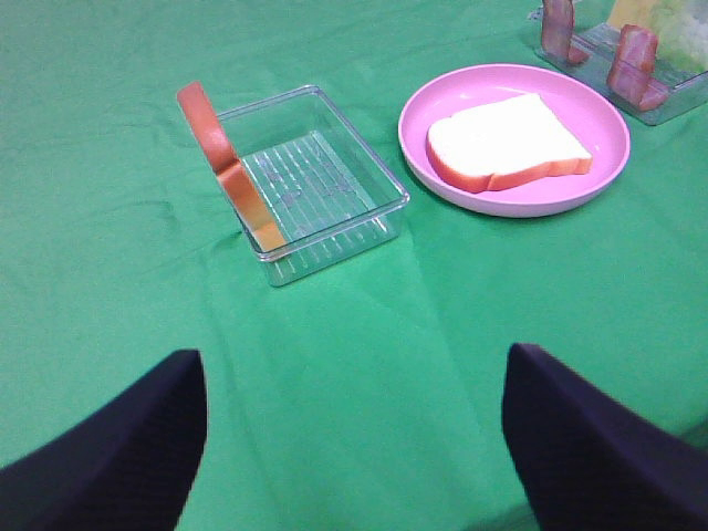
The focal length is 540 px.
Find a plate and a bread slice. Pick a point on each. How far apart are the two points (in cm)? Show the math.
Plate: pixel (583, 111), depth ≈ 54.7 cm
Bread slice: pixel (505, 144), depth ≈ 50.9 cm
Gap in the image plane ≈ 9.6 cm
Depth gap = 54.7 − 50.9 = 3.8 cm
Distance = √(gap in the image plane² + depth gap²) = √(9.6² + 3.8²) = 10.3 cm
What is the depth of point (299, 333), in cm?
41.5
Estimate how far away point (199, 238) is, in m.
0.486
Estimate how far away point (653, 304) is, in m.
0.418
